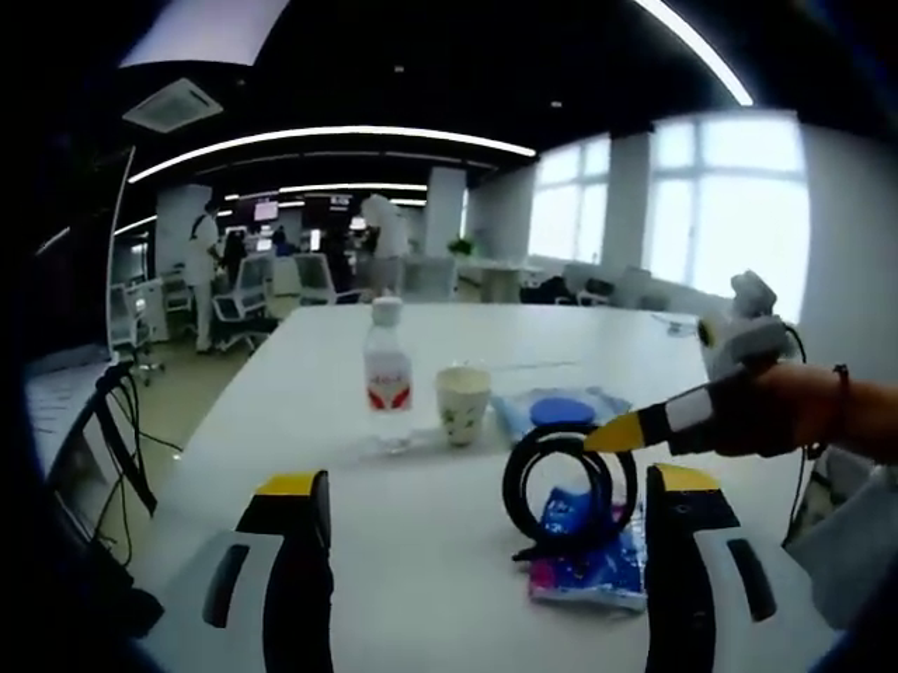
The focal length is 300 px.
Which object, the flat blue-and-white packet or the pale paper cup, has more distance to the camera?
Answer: the flat blue-and-white packet
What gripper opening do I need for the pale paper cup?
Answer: 0.055 m
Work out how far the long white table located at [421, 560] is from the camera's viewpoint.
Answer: 0.198 m
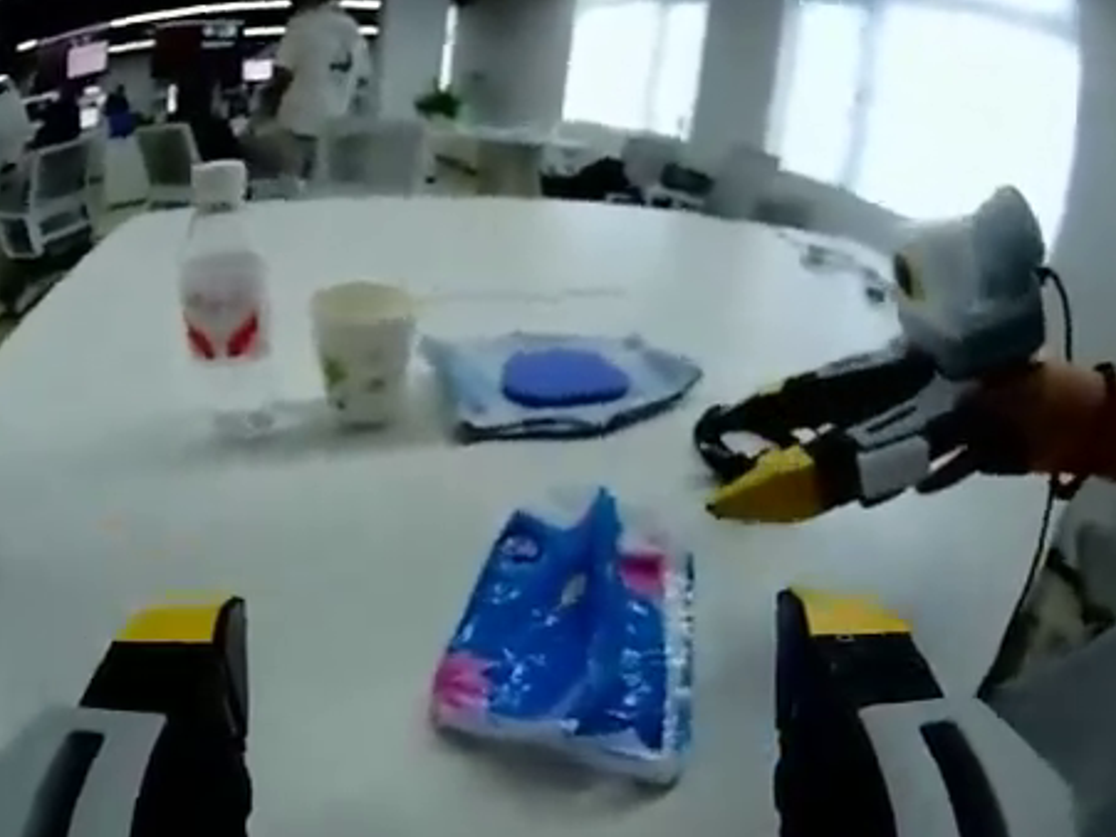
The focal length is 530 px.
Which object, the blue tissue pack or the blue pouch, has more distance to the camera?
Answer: the blue pouch
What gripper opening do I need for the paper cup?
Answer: 0.059 m
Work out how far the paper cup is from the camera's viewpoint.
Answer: 0.312 m
